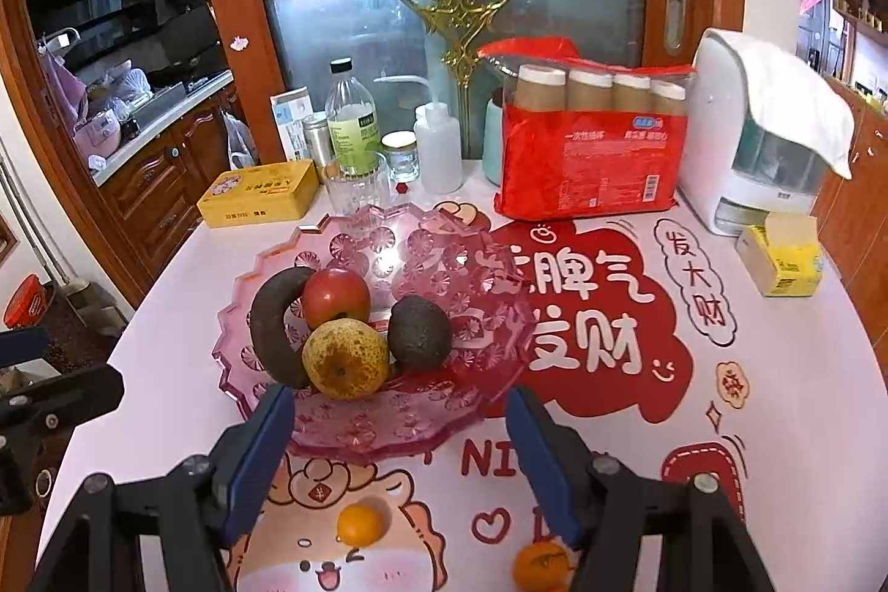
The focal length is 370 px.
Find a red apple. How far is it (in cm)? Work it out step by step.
Pixel: (335, 292)
Edge pixels: (301, 302), (369, 292)
Span in the image = √((369 − 301)² + (302 − 292)²) = 69 px
Real span ≈ 6.3 cm
Depth = focal length × real span ÷ span in the image = 370 × 6.3 ÷ 69 = 33.8 cm
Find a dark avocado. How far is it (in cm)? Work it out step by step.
Pixel: (420, 332)
Edge pixels: (419, 296), (419, 371)
Span in the image = 371 − 296 = 75 px
Real span ≈ 6.4 cm
Depth = focal length × real span ÷ span in the image = 370 × 6.4 ÷ 75 = 31.6 cm
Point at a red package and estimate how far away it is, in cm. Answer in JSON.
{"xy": [567, 163], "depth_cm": 39.1}
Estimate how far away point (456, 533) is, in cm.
23.4
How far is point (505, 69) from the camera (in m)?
0.344
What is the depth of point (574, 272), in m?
0.394
